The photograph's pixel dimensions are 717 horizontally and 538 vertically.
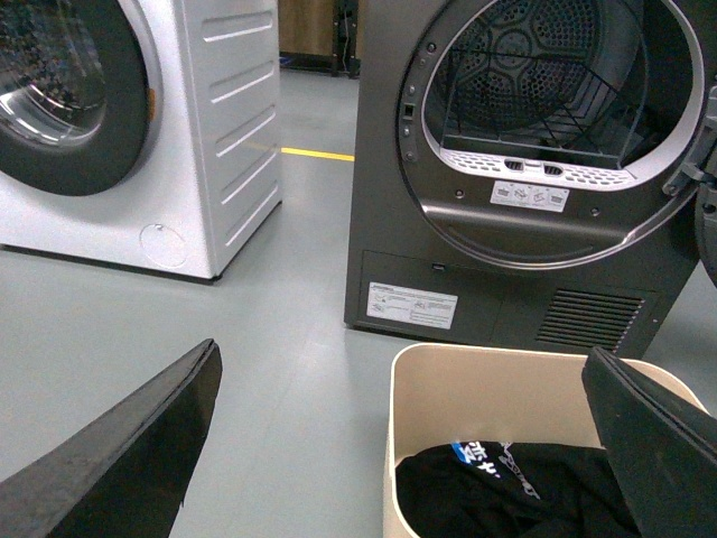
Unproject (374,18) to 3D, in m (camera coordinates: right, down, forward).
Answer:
(0.024, -0.371, 0.642)

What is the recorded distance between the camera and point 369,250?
83.5 centimetres

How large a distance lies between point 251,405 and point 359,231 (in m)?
0.36

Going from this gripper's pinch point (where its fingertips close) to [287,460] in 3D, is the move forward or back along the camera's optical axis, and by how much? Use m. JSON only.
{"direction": "forward", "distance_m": 0.562}

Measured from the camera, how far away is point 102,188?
2.946ft

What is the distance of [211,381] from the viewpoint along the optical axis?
9.9 cm

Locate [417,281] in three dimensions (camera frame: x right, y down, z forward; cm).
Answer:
(11.3, 1.2, 85.5)

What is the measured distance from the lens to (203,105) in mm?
869

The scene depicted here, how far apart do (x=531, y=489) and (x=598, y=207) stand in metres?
0.46

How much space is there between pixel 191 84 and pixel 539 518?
89.1 centimetres

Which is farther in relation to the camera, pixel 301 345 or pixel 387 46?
pixel 301 345

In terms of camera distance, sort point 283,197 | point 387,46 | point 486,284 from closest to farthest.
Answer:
1. point 387,46
2. point 486,284
3. point 283,197

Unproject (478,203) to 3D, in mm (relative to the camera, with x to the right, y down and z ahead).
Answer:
(207, -123, 766)

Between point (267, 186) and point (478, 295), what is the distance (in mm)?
681

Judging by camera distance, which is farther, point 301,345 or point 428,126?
point 301,345

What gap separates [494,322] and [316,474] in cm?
44.6

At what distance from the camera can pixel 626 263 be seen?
2.506 ft

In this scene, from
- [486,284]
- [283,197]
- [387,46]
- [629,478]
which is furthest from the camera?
[283,197]

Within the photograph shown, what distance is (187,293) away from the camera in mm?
1082

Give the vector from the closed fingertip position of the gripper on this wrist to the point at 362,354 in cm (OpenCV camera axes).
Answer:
(-0.1, 14.4, 81.7)

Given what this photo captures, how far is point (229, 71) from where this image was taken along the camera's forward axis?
0.93 metres

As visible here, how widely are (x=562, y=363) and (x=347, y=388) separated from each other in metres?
0.38

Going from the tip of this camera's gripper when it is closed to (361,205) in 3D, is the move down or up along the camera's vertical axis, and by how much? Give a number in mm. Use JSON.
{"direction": "up", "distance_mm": 142}

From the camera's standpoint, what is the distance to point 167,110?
847 millimetres

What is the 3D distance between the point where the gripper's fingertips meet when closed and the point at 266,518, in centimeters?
58.5

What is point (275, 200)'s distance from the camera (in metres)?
1.34
